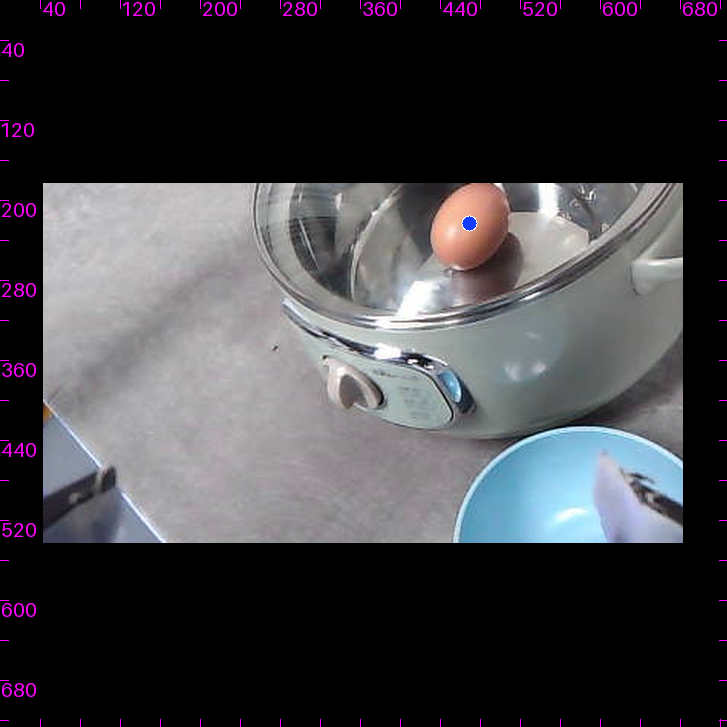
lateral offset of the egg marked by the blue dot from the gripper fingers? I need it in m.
right by 0.061
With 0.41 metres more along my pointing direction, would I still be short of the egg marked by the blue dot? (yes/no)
No.
